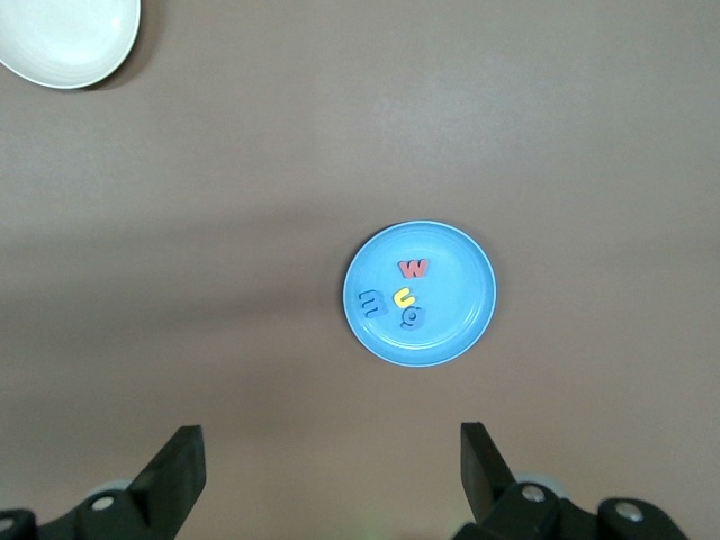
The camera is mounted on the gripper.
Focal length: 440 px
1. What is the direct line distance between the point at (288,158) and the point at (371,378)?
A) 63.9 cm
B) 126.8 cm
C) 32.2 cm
C) 32.2 cm
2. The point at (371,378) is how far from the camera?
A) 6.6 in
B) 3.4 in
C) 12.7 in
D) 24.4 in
D) 24.4 in
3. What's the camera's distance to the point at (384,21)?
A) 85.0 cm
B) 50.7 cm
B) 50.7 cm
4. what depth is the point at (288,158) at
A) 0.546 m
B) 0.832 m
A) 0.546 m
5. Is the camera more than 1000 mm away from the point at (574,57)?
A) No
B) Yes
A) No
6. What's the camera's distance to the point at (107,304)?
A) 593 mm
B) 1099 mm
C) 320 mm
A) 593 mm
